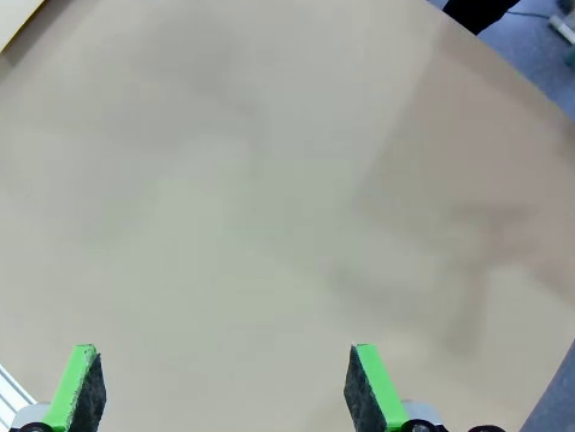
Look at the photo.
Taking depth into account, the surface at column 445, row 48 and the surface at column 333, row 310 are 31 centimeters apart.
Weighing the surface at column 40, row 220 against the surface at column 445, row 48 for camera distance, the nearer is the surface at column 40, row 220.
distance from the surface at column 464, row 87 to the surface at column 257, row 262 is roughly 29 centimeters
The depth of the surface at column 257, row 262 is 38 centimeters.
